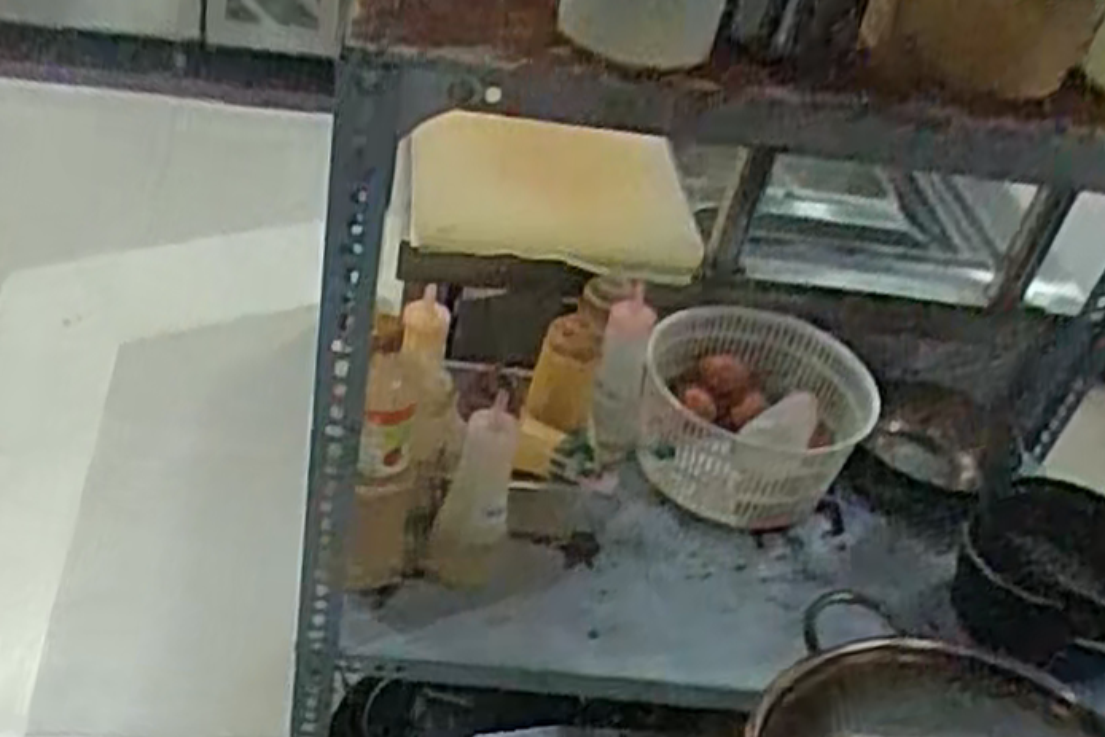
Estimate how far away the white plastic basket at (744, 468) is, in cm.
119.5
